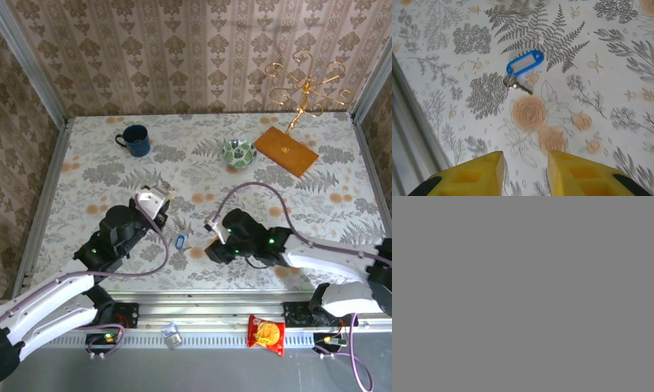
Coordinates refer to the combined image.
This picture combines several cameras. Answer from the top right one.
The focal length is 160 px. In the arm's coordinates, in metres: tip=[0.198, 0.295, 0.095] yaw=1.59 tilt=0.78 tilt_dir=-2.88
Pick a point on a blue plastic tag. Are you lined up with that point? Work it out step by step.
Blue plastic tag: at (523, 62)
Where the gripper would land, going straight down: (543, 153)
Offset right in the image ≈ -0.018 m
Offset up in the image ≈ 0.108 m
Image right, in the arm's axes = (cos(yaw), sin(yaw)) = (cos(1.59), sin(1.59)) = (-0.019, 1.000)
Image up, in the arm's axes = (-sin(yaw), cos(yaw)) = (-1.000, -0.019)
Move = offset right × image right + offset up × image up = -0.018 × (-0.019, 1.000) + 0.108 × (-1.000, -0.019) = (-0.108, -0.020) m
New position = tip + move = (0.198, 0.295) + (-0.108, -0.020) = (0.090, 0.275) m
Length of the move = √((-0.108)² + (-0.020)²) = 0.110 m
Lined up (within 0.02 m)? 0.110 ≥ 0.02, so no
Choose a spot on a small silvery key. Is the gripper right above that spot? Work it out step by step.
Small silvery key: at (520, 86)
Where the gripper would land, going straight down: (543, 153)
Offset right in the image ≈ -0.023 m
Offset up in the image ≈ 0.078 m
Image right, in the arm's axes = (cos(yaw), sin(yaw)) = (cos(1.59), sin(1.59)) = (-0.019, 1.000)
Image up, in the arm's axes = (-sin(yaw), cos(yaw)) = (-1.000, -0.019)
Move = offset right × image right + offset up × image up = -0.023 × (-0.019, 1.000) + 0.078 × (-1.000, -0.019) = (-0.078, -0.024) m
New position = tip + move = (0.198, 0.295) + (-0.078, -0.024) = (0.120, 0.271) m
Length of the move = √((-0.078)² + (-0.024)²) = 0.082 m
Lined up (within 0.02 m)? 0.082 ≥ 0.02, so no
